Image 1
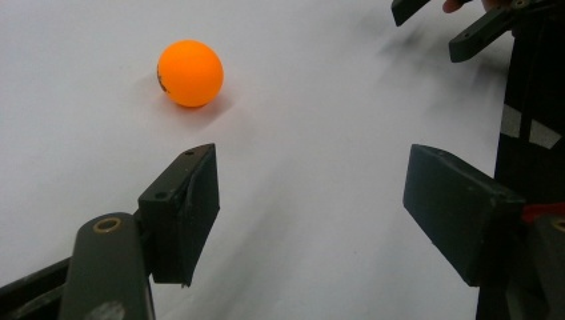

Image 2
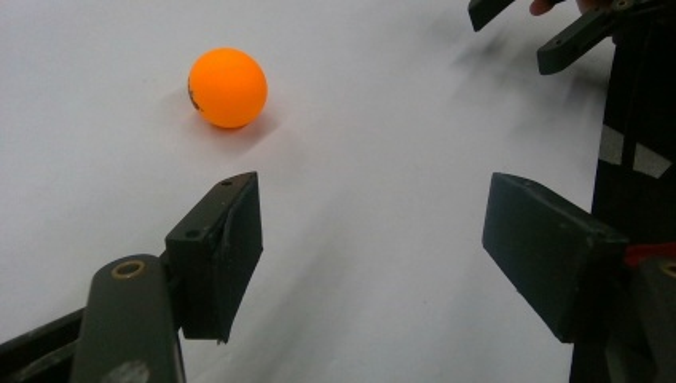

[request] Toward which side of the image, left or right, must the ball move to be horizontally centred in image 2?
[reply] right
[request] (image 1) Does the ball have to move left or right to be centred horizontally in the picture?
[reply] right
